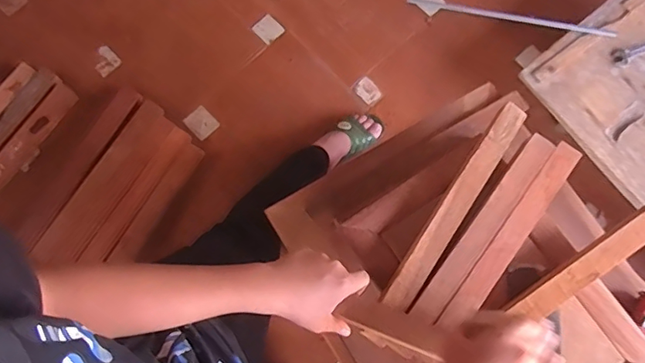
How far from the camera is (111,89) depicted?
123.5cm

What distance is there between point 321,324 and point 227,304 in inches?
4.41

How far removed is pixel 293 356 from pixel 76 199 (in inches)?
24.83

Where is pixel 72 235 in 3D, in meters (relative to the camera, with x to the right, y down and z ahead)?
(-0.588, 0.128, 1.134)

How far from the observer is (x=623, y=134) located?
1234mm

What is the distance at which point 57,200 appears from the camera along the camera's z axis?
3.765 ft

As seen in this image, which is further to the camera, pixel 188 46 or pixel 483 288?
pixel 188 46

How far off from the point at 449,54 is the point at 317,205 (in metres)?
0.809

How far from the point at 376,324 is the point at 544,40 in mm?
1068

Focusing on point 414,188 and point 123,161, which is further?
point 123,161

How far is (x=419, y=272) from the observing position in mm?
628

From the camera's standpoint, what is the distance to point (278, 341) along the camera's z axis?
1141 mm

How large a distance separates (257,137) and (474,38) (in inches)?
24.43

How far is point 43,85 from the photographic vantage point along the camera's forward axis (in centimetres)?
123.3

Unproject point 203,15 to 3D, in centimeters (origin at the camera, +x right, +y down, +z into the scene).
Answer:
(-32.0, -44.1, 135.7)

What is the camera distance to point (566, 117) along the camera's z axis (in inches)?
47.71

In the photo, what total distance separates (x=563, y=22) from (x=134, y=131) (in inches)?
43.92

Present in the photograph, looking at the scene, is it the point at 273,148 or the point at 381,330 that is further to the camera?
the point at 273,148

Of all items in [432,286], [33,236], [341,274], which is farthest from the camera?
[33,236]

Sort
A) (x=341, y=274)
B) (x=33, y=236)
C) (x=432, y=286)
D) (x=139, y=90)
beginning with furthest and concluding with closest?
(x=139, y=90) > (x=33, y=236) > (x=432, y=286) > (x=341, y=274)

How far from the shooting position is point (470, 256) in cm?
64.0

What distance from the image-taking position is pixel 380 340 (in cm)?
60.4

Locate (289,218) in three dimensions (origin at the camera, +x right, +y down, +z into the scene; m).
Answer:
(-0.049, 0.053, 0.718)
